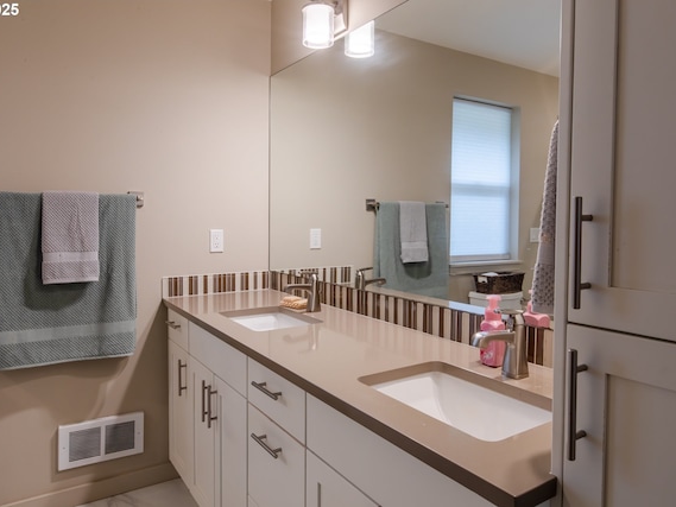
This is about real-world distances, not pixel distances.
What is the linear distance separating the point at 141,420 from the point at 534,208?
1.97 m

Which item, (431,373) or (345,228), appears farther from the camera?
(345,228)

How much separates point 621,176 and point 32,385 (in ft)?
7.50

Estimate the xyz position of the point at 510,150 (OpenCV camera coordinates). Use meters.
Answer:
(0.51, -0.30, 1.43)

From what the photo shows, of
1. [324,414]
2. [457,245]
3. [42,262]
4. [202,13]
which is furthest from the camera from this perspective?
[202,13]

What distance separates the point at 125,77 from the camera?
2199mm

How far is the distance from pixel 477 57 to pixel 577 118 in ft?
3.20

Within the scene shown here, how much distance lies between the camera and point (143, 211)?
2260mm

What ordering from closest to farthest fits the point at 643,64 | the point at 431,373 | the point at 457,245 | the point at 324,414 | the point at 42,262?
the point at 643,64 < the point at 324,414 < the point at 431,373 < the point at 457,245 < the point at 42,262

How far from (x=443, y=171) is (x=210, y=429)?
50.3 inches

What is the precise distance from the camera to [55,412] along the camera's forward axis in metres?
2.12

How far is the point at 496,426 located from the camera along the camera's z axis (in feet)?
3.81

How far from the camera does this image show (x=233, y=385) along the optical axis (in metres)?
1.63

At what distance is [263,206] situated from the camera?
2.58 m

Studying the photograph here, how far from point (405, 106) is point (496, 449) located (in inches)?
54.1

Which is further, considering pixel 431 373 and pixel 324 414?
pixel 431 373

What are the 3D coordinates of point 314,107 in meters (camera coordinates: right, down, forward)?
(-0.12, -0.72, 2.40)

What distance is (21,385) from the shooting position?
205 centimetres

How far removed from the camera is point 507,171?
1447mm

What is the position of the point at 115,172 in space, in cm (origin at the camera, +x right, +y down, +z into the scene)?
(-99, -36, 219)

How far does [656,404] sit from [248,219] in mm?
2144

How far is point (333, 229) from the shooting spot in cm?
232

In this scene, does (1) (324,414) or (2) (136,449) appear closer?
(1) (324,414)
